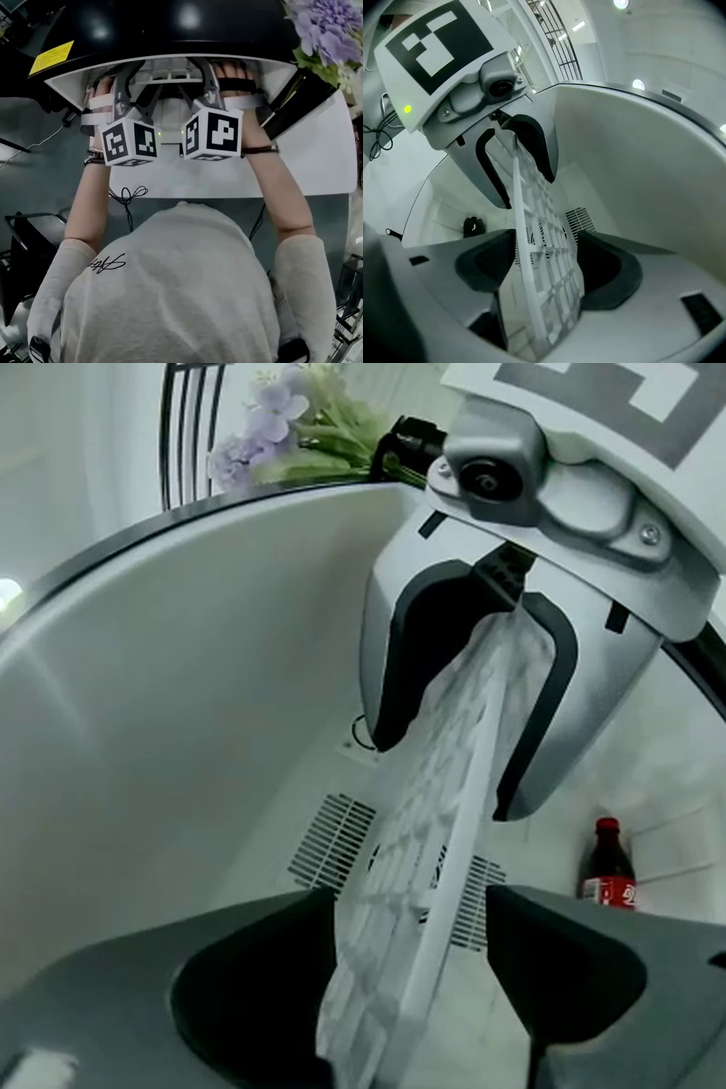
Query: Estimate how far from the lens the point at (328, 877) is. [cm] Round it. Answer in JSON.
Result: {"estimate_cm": 21}
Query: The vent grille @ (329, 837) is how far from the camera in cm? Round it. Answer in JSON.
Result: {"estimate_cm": 23}
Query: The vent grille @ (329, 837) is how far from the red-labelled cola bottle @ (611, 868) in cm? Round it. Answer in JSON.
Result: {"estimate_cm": 30}
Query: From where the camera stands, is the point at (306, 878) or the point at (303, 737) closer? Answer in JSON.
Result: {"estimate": "point at (306, 878)"}
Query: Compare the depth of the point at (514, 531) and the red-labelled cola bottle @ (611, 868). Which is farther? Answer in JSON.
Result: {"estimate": "red-labelled cola bottle @ (611, 868)"}
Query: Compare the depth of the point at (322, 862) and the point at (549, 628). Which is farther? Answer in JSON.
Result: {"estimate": "point at (322, 862)"}
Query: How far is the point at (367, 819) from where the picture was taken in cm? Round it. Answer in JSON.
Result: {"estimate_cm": 24}
